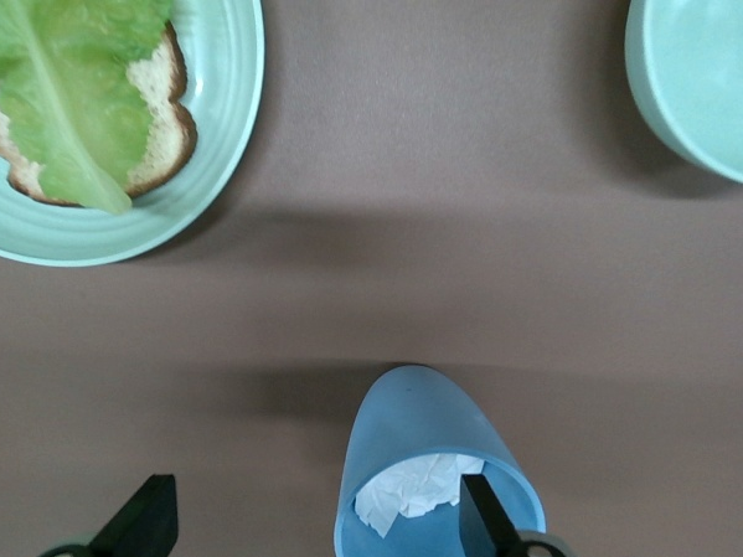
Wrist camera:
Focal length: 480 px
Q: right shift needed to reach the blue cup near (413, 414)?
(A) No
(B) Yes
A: B
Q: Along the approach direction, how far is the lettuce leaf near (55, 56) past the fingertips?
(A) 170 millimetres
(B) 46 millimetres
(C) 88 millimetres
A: B
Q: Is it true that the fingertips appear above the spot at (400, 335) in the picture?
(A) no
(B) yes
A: A
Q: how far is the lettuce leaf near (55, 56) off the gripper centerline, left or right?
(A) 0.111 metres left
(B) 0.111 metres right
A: A
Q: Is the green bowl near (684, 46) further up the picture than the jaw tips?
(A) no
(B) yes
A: B
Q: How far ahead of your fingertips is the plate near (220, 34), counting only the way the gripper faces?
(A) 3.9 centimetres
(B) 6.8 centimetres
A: B
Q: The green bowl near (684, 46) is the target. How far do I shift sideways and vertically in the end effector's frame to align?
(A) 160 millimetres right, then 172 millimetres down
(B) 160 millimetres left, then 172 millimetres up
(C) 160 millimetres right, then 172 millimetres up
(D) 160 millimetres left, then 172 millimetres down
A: C
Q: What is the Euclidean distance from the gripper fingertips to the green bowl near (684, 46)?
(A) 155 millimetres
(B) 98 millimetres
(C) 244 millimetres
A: C
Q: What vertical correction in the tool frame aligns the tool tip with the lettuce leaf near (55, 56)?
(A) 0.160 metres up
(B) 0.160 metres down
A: A
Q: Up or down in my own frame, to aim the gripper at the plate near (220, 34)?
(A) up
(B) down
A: A
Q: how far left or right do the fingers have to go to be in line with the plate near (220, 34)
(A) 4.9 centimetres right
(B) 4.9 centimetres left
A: B
